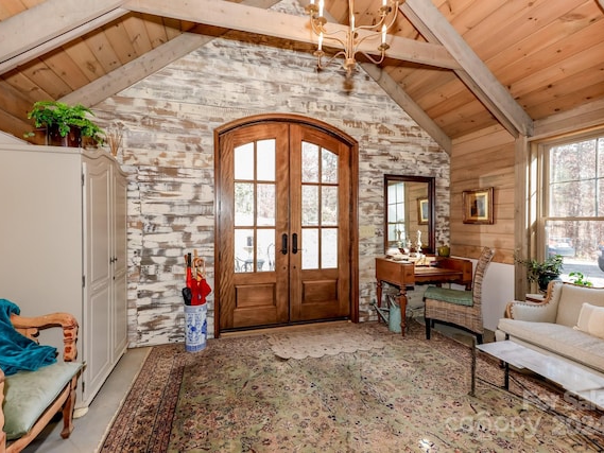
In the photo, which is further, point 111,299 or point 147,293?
point 147,293

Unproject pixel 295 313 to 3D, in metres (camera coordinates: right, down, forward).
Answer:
(-0.08, 1.07, 4.03)

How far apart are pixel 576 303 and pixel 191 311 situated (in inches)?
137

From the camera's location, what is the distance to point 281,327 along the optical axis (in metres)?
3.96

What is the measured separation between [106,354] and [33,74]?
2.36 m

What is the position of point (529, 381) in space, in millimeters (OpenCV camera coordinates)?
(1834, 1253, 2711)

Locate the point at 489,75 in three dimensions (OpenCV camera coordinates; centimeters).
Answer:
(197, -158, 350)

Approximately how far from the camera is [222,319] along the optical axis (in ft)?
12.3

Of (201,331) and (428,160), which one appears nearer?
(201,331)

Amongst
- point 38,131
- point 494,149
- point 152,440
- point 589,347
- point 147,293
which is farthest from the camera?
point 494,149

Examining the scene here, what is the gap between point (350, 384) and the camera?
2.65 meters

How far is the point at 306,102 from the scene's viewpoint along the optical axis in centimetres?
401

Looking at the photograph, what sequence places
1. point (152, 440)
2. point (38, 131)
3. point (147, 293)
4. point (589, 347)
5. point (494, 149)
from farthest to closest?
point (494, 149)
point (147, 293)
point (38, 131)
point (589, 347)
point (152, 440)

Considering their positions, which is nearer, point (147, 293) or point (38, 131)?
point (38, 131)

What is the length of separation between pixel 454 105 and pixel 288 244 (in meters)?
2.69

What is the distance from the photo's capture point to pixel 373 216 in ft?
14.1

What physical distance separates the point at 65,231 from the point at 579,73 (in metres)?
4.39

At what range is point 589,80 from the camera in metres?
3.03

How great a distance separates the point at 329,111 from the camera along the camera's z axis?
4120 millimetres

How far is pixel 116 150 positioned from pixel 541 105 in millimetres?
4433

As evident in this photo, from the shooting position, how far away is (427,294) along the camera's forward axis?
374 cm

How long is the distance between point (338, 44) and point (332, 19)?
1.44 m

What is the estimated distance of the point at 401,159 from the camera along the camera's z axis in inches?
176
